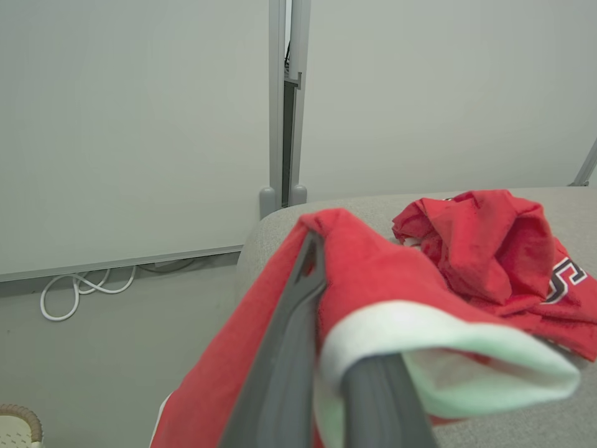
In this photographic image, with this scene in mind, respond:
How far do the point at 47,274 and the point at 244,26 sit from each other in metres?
0.680

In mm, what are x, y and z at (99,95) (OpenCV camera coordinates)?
(-353, -228, 565)

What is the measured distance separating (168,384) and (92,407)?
122 millimetres

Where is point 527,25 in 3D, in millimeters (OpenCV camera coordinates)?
(545, -476, 647)

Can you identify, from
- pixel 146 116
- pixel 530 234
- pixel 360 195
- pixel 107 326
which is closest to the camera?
pixel 530 234

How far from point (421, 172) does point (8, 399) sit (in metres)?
0.994

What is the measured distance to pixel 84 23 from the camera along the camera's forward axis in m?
0.506

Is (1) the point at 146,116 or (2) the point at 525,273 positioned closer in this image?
(2) the point at 525,273

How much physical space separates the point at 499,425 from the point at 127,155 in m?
0.701

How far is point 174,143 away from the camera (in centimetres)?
63.9

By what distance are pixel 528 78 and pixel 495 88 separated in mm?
106

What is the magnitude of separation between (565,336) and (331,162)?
603 millimetres

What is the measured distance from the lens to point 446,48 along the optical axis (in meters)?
0.645

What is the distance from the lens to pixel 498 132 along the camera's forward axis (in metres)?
0.796

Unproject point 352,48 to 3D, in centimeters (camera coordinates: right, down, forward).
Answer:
(11.1, -36.3, 61.2)

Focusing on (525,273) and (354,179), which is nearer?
(525,273)

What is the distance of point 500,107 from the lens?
754mm

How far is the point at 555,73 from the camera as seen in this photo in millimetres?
729

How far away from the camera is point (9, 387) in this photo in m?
0.565

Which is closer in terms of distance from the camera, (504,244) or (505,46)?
(504,244)

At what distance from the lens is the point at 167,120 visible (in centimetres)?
61.3

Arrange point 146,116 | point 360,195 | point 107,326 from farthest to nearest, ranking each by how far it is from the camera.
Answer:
point 360,195, point 107,326, point 146,116

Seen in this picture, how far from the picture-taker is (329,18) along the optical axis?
0.577 meters
